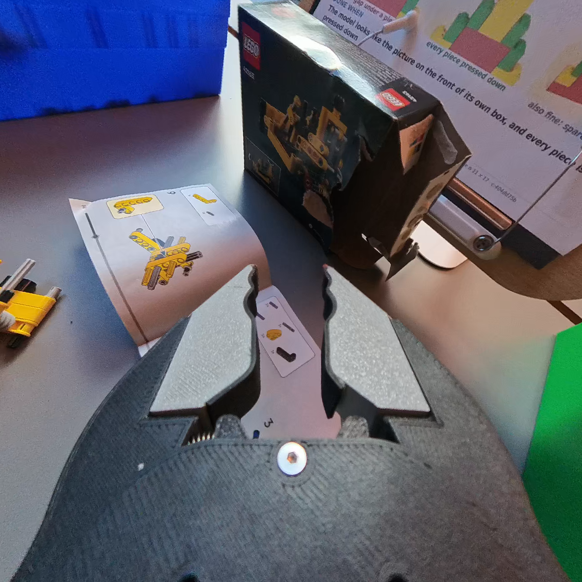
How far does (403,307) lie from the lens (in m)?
0.222

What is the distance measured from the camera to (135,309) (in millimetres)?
144

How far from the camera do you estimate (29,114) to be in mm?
228

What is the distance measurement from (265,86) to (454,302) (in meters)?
0.250

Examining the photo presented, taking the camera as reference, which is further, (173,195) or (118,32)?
(118,32)

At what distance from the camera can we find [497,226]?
0.180 meters

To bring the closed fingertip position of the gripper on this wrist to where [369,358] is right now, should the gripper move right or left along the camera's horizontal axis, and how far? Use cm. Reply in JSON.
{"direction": "right", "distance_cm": 2.5}

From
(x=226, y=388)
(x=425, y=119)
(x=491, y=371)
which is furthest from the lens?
(x=491, y=371)

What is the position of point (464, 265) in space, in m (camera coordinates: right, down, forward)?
(0.194, -0.028, 0.274)

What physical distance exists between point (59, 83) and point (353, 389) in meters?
0.354

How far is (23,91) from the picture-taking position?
21.4 centimetres

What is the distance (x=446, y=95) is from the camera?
18.4 cm

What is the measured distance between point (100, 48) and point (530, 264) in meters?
0.406

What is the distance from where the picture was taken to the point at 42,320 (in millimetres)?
148

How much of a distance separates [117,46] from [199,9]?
0.091 metres

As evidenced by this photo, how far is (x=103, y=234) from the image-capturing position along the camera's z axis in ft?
0.509

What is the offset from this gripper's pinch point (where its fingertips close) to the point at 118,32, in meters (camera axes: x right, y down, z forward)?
(-0.157, -0.222, 0.070)

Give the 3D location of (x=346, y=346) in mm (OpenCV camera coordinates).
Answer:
(19, 18, 81)

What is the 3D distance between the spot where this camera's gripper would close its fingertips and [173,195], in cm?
11.9

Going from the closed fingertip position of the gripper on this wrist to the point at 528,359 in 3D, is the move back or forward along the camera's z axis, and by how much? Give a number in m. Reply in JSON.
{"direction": "forward", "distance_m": 0.072}

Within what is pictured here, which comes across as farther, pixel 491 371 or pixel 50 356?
pixel 491 371

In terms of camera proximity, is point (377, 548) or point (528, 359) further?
point (528, 359)

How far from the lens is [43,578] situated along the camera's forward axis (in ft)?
0.126

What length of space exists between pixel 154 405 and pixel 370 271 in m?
0.210

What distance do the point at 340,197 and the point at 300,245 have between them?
6.2 centimetres

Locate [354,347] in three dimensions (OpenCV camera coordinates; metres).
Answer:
(0.021, 0.019, 0.081)

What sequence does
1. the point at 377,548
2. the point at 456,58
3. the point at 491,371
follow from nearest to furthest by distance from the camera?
the point at 377,548 → the point at 456,58 → the point at 491,371
